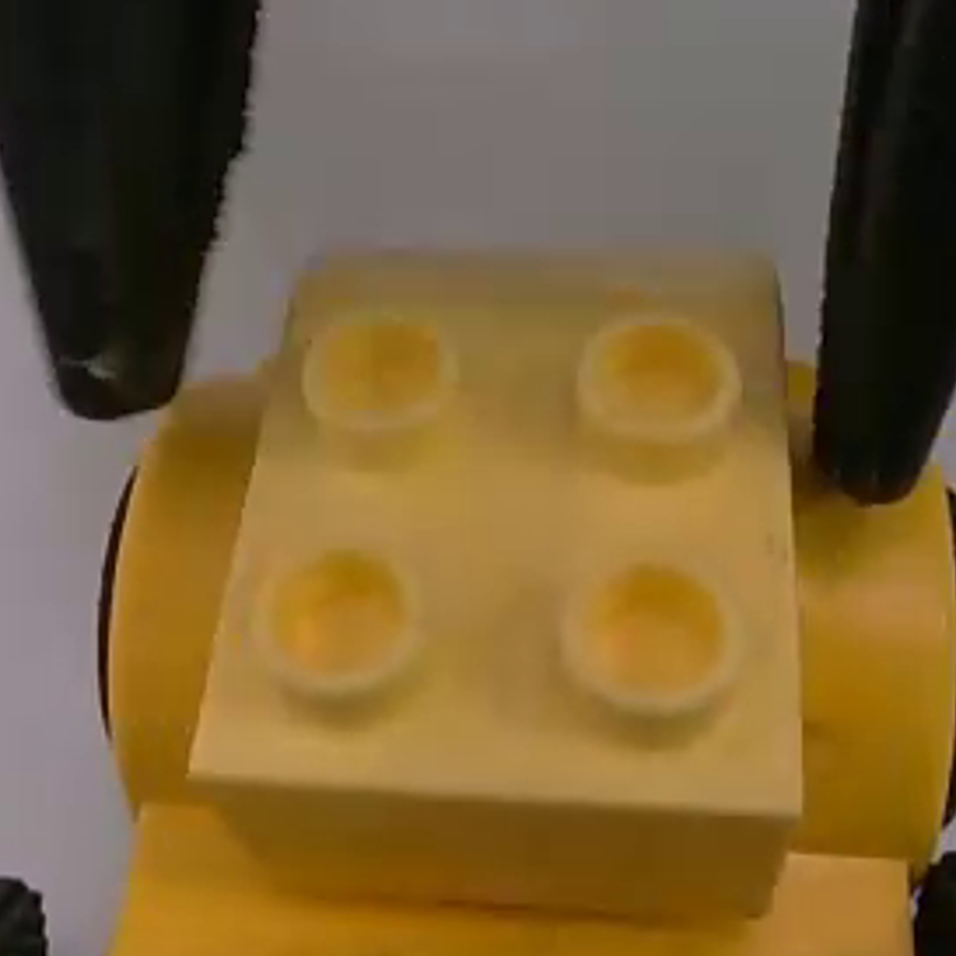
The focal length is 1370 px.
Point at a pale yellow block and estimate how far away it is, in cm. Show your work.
Location: (492, 488)
Edges: (495, 257), (495, 901)
Size in pixels = 901 - 257 = 644 px
Actual size ≈ 4.1 cm
Distance = focal length * actual size / size in pixels = 1370 * 4.1 / 644 = 8.7 cm
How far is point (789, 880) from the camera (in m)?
0.085
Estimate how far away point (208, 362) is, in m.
0.142
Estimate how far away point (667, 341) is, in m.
0.083
